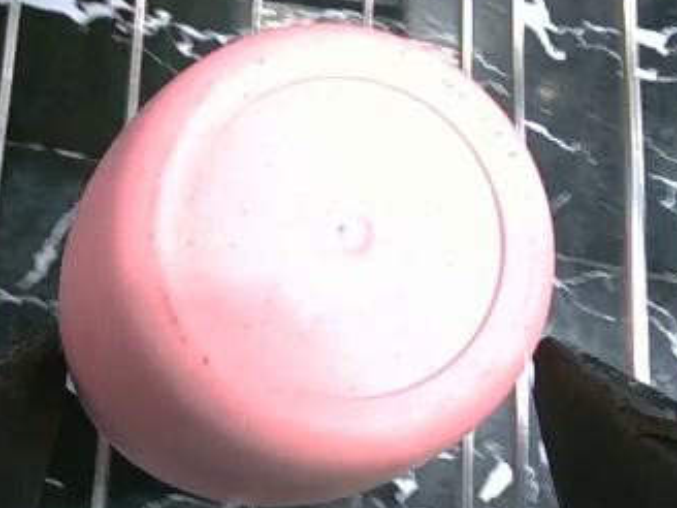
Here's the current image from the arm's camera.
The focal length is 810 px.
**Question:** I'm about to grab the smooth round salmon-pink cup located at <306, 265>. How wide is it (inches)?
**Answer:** 2.8in

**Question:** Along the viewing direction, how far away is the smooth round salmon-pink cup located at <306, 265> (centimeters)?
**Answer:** 9.4cm

